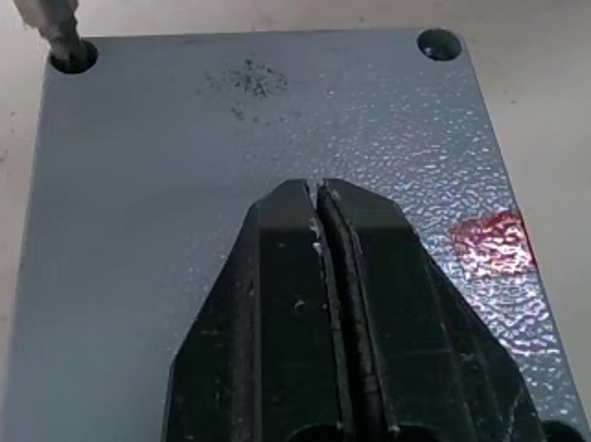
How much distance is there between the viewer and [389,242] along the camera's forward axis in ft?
0.284

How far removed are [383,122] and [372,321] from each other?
0.051m

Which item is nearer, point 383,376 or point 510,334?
point 383,376

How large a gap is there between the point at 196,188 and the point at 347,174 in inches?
0.88

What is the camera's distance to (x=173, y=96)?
113 millimetres

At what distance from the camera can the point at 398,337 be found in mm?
68

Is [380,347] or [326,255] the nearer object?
[380,347]

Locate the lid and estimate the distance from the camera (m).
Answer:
[207, 185], 0.106 m

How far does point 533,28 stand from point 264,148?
0.130m

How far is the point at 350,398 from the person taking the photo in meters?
0.067

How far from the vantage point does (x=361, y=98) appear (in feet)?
0.381

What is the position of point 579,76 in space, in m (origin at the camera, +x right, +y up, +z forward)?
(0.077, 0.040, 0.199)

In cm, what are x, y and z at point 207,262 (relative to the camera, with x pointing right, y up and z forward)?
(-1.2, -0.5, 9.9)

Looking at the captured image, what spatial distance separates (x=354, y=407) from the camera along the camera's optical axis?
67 millimetres

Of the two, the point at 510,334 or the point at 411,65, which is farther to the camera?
the point at 411,65

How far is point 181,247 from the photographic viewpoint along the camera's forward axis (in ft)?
0.329

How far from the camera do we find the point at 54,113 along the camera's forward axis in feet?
0.357
